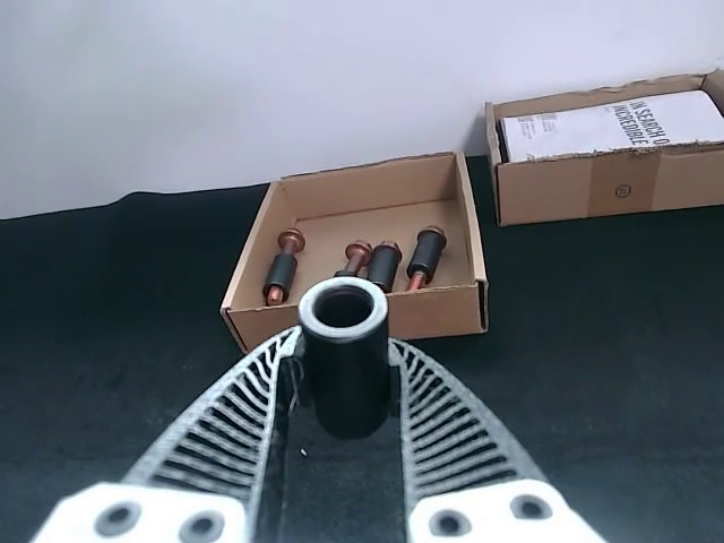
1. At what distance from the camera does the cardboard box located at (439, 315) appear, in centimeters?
29.3 centimeters.
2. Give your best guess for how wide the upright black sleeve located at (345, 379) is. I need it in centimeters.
Somewhere near 2.0 centimeters.
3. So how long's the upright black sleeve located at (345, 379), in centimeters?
4.1 centimeters end to end.
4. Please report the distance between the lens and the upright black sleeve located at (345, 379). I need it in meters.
Somewhere near 0.117 meters.
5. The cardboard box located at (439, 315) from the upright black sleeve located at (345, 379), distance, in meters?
Roughly 0.183 meters.
